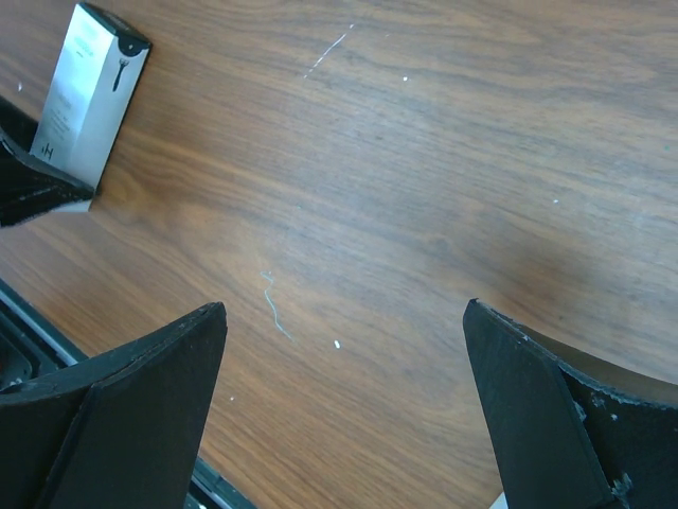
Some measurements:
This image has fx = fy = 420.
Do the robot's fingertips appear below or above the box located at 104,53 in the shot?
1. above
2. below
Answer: 2. below
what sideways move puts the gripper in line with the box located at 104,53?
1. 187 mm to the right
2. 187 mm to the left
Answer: 2. 187 mm to the left
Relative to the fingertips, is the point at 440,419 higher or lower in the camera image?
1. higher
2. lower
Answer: 2. lower
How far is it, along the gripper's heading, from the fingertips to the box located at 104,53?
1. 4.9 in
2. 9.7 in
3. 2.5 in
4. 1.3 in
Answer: 2. 9.7 in
